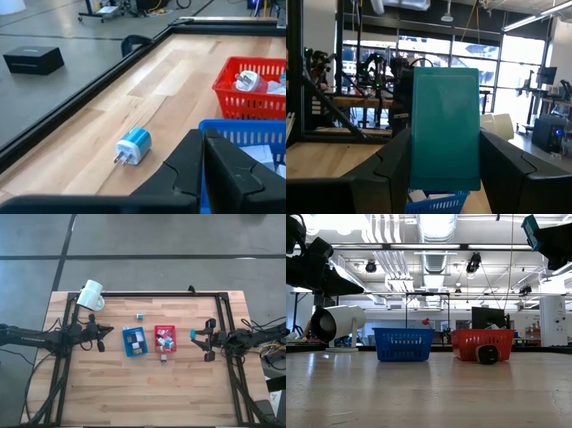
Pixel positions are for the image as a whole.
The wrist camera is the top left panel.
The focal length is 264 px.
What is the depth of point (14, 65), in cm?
282.7
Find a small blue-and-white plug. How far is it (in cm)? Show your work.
Location: (132, 146)
Edges: (132, 165), (134, 126)
Span in the image = √((134 − 132)² + (165 − 126)²) = 39 px
Real span ≈ 4.5 cm
Distance = focal length × real span ÷ span in the image = 264 × 4.5 ÷ 39 = 30.5 cm
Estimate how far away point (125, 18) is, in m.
4.083
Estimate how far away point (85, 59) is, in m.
2.909
